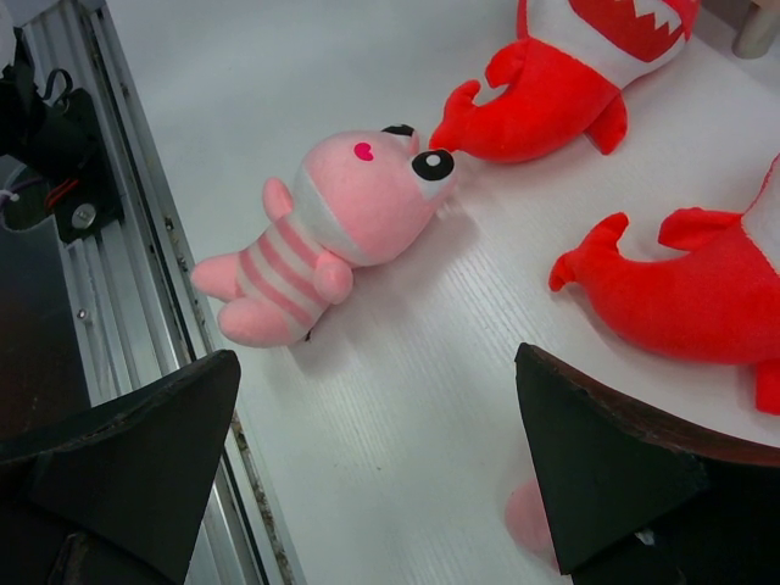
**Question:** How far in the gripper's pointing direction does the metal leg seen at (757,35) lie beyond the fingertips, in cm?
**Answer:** 27.4

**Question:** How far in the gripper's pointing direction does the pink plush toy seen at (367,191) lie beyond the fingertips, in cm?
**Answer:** 16.5

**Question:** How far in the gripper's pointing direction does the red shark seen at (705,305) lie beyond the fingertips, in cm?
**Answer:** 8.0

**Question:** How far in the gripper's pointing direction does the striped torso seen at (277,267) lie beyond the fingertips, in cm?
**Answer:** 14.5

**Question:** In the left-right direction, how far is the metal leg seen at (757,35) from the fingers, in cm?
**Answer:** 26.3 to the right

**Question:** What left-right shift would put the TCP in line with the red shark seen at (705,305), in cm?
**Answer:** 17.4 to the right

